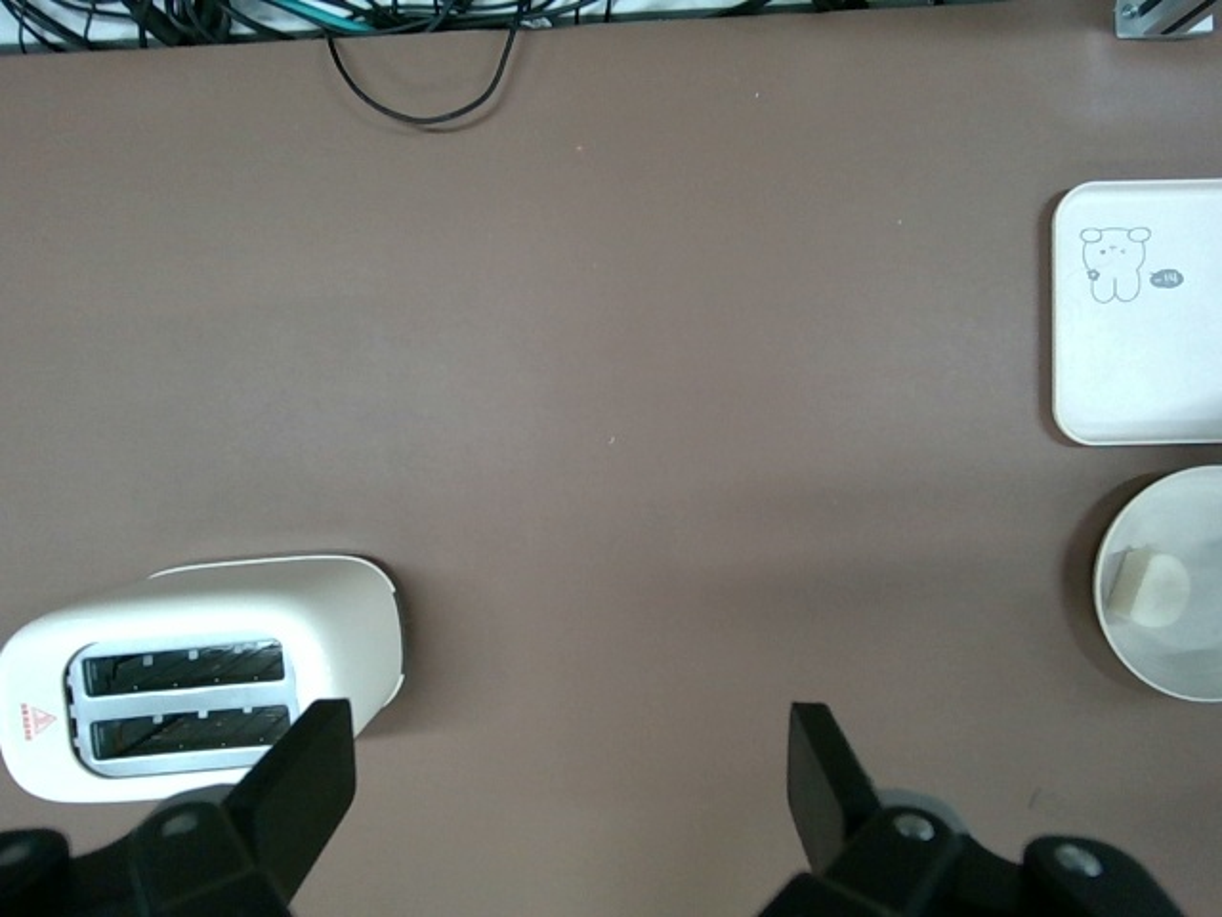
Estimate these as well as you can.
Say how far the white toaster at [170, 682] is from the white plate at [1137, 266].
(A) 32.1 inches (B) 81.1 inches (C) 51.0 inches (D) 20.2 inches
A
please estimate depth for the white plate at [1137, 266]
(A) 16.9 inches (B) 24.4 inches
B
